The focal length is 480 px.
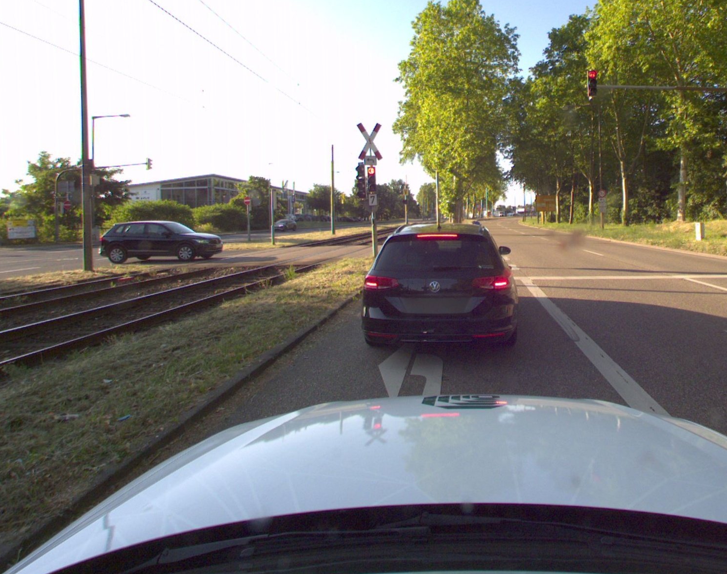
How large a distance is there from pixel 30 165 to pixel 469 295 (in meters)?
48.1

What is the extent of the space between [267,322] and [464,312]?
10.2 ft

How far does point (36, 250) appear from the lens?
3631 cm

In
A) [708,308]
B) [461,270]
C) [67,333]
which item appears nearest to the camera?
[461,270]

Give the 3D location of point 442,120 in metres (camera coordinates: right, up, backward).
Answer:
(5.82, 11.98, -33.01)

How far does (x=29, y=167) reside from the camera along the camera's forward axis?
42793mm

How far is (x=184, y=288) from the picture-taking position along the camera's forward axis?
11988 mm

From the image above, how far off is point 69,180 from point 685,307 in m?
45.2

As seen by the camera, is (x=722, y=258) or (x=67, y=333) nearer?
(x=67, y=333)

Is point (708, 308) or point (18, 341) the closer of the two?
point (708, 308)

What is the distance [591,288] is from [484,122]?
90.2ft

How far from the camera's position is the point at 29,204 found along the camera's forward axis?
137 feet

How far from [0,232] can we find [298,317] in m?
39.5

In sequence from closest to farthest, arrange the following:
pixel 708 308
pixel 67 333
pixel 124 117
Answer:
pixel 708 308 < pixel 67 333 < pixel 124 117

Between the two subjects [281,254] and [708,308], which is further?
[281,254]

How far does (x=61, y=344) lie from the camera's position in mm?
7606

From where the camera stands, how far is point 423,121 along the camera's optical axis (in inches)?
1607

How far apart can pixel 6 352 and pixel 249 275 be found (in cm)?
802

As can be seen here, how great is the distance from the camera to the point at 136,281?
1518 cm

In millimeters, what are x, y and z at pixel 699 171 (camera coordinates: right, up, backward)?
(25635, 8449, -31375)

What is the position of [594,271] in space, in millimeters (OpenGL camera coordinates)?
(6288, 368, -12023)

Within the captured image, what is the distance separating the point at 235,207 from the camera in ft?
225

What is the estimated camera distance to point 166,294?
1143 cm
